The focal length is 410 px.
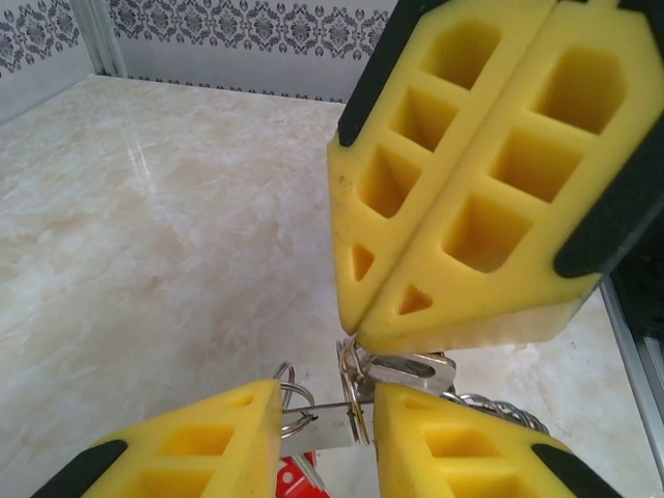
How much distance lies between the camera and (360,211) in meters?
0.074

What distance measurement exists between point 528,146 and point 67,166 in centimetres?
52.1

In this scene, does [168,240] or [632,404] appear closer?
[632,404]

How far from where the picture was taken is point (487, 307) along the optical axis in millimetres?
60

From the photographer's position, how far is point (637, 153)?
5.2cm

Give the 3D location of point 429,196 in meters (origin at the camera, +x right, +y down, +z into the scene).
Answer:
(0.017, -0.009, 0.067)

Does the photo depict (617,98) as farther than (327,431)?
No

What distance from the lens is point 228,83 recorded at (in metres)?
0.699

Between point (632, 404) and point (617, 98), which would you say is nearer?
point (617, 98)

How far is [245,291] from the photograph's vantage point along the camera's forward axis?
33.0cm

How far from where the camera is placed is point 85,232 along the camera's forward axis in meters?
0.380

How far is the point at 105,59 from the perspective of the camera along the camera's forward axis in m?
0.707

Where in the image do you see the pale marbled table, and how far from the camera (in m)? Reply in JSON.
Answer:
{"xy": [156, 228], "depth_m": 0.385}

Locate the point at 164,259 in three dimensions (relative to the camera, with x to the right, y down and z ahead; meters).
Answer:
(-0.140, 0.007, 0.354)

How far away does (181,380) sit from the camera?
27.2cm

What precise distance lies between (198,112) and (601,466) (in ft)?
1.869

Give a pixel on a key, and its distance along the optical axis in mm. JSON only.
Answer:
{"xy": [316, 423], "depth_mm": 106}

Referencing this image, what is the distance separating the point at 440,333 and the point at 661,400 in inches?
11.72

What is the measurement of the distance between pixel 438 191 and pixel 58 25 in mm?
791
